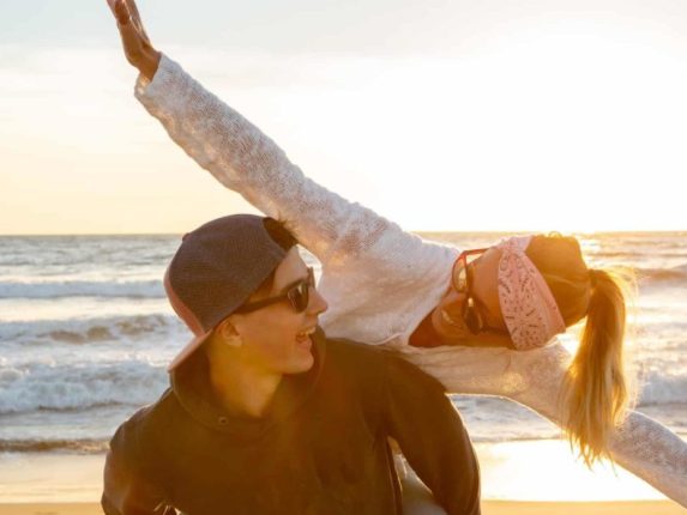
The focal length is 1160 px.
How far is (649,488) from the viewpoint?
271 inches

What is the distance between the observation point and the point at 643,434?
361 centimetres

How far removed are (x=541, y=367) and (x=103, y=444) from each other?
555 centimetres

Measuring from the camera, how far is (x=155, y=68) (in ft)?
10.5

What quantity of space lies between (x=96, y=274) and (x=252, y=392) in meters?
25.8

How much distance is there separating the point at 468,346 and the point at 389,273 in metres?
0.36

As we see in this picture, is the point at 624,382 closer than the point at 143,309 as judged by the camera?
Yes

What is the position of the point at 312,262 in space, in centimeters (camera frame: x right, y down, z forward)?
(-75, 13, 2789)

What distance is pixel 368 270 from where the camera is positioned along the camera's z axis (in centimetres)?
341

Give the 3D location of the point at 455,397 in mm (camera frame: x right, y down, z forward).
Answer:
(976, 1223, 10095)

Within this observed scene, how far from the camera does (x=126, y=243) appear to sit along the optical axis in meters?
42.0

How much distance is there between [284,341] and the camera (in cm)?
308

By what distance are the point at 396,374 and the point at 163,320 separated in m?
14.2

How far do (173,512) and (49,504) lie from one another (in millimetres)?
3647

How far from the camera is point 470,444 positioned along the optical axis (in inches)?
137

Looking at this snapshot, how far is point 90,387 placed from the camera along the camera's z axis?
1082 centimetres

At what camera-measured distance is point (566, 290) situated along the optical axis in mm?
3380

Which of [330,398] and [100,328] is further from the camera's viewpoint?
[100,328]

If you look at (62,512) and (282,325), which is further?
(62,512)

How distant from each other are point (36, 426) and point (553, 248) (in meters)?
6.77

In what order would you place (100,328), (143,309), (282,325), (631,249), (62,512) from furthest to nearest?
(631,249) > (143,309) > (100,328) > (62,512) > (282,325)

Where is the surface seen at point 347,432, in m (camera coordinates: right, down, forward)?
(0.01, 0.49, 3.24)

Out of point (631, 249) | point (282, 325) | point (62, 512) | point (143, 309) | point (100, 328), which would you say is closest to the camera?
point (282, 325)
